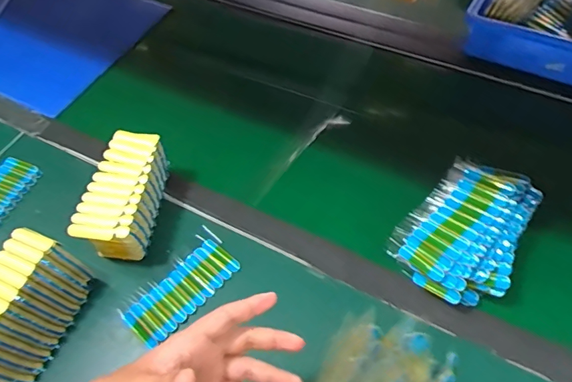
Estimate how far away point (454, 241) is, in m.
0.54
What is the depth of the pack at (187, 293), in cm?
59.5
